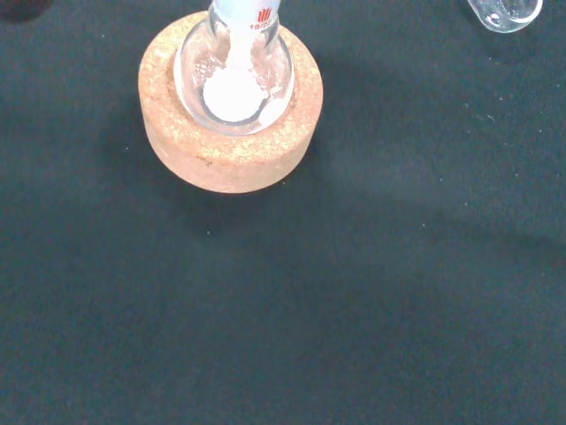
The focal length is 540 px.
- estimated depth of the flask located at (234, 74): 0.217 m
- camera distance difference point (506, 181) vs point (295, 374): 0.052 m
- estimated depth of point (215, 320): 0.223 m
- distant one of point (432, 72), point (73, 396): point (432, 72)
